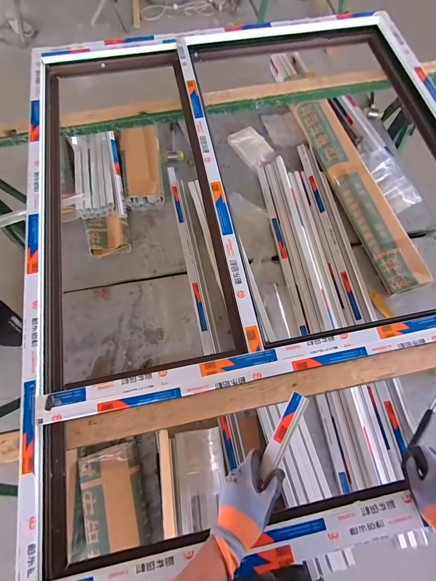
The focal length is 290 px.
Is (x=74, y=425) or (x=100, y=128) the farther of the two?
(x=100, y=128)

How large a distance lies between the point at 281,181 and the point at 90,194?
0.653 meters

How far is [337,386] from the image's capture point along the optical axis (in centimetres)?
60.8

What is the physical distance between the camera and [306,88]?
3.151 feet

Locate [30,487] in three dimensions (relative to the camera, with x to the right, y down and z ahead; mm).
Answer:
(-316, 334, 482)

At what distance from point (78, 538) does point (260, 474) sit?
50.2 centimetres

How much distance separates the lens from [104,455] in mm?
681

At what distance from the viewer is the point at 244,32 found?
0.928 metres

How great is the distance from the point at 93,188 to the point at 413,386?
114.6 cm

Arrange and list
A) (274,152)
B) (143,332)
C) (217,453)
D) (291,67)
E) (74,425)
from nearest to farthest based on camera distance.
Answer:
(74,425), (217,453), (143,332), (274,152), (291,67)

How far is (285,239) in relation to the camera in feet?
3.081

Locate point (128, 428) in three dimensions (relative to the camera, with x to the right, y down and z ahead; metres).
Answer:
(-0.181, 0.279, 0.579)

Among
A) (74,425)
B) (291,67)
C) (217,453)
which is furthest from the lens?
(291,67)

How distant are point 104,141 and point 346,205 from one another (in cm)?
88.9

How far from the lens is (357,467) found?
0.711 meters

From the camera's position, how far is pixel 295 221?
94.6cm

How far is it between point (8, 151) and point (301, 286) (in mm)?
1993

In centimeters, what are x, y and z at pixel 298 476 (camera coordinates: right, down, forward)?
(19.2, 44.5, 68.2)

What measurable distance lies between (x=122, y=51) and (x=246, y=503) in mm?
1241

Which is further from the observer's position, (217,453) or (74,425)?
(217,453)

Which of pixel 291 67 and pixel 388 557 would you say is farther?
pixel 291 67

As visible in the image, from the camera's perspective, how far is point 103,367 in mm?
816

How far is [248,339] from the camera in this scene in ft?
1.889
